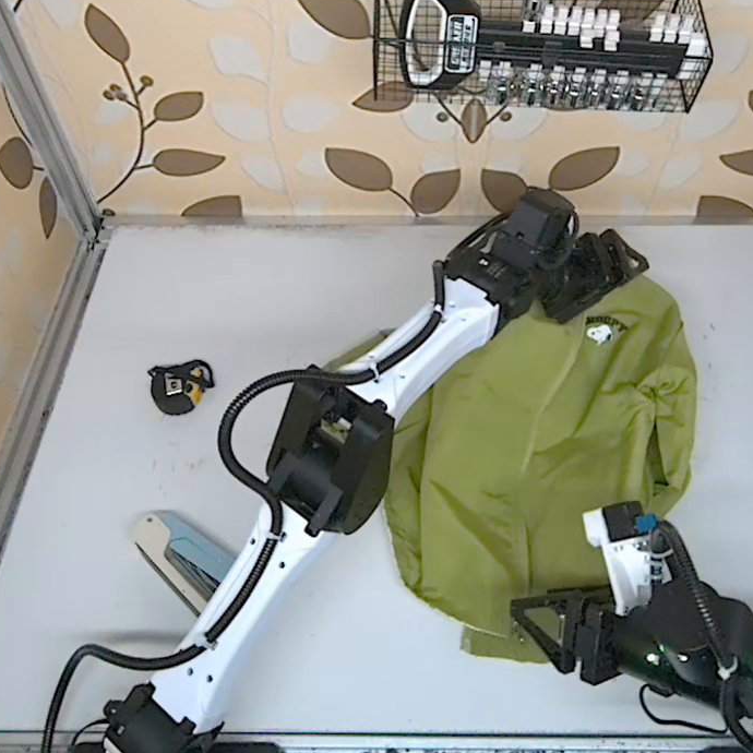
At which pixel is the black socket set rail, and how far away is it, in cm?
(542, 55), 86.0 cm
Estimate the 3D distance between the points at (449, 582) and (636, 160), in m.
0.67
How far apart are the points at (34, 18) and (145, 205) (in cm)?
32.3
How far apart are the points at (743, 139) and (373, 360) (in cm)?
72.8
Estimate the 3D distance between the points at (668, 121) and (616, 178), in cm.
11.4
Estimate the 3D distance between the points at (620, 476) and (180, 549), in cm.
48.4
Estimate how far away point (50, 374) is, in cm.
109.8
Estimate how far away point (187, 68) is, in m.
1.06
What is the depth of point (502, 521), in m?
0.91
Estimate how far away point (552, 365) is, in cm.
95.1
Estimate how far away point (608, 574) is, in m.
0.69
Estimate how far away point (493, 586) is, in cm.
84.1
